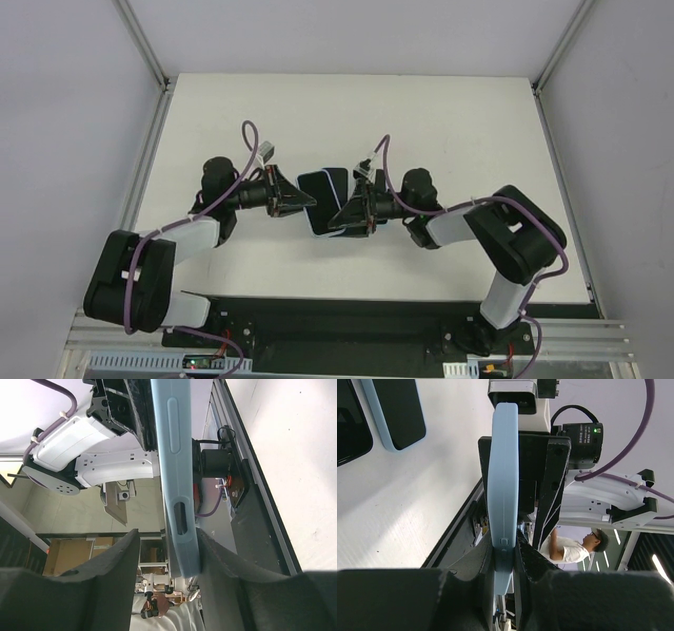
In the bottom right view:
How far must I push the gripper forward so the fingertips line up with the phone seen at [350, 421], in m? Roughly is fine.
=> 0.10 metres
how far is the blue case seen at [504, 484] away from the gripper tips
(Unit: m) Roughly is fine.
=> 0.07 metres
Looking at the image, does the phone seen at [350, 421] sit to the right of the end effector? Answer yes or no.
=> no
